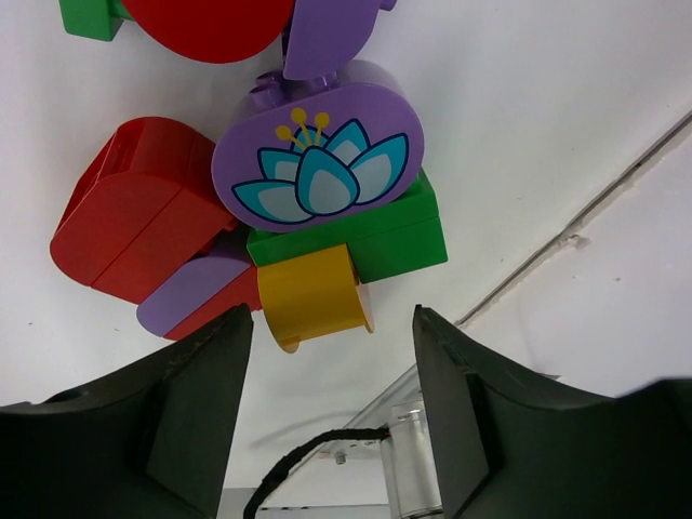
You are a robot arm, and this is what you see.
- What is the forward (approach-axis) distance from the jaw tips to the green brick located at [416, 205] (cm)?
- 1.7 centimetres
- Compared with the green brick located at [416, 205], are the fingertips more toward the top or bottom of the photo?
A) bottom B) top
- A
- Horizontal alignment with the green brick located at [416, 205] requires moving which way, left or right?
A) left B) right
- B
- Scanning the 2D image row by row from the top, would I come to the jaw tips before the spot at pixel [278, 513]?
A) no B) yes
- B
